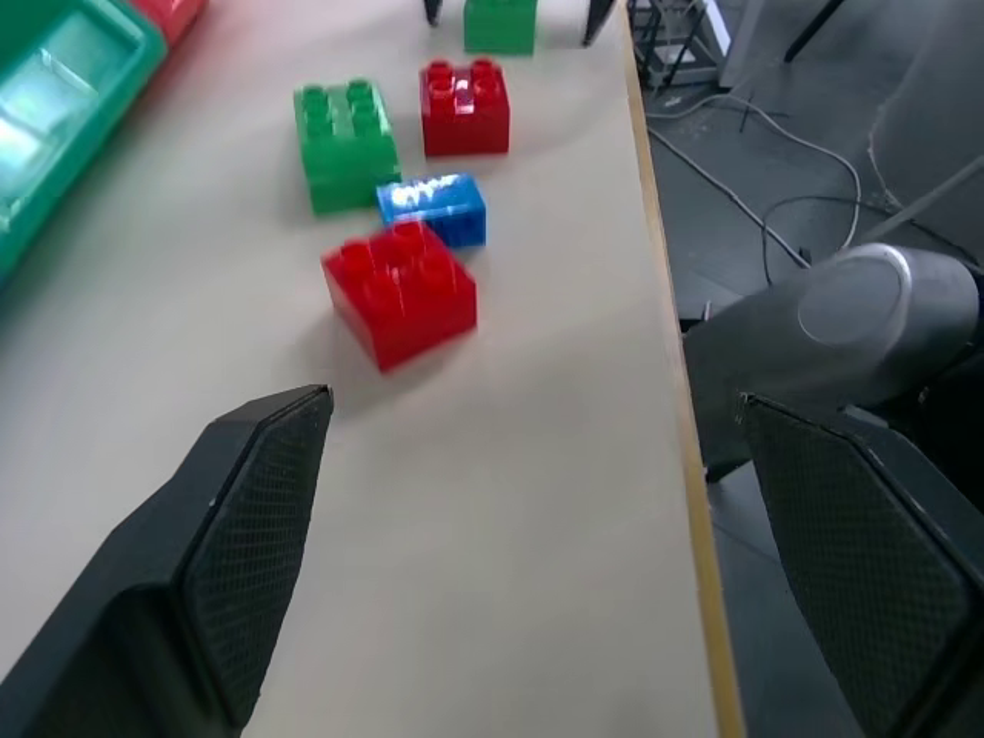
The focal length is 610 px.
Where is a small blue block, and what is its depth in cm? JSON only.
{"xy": [446, 200], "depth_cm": 19.8}
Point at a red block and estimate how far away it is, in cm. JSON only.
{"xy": [402, 291], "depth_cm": 16.7}
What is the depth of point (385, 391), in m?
0.171
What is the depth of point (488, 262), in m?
0.202
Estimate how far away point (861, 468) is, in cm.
7.1
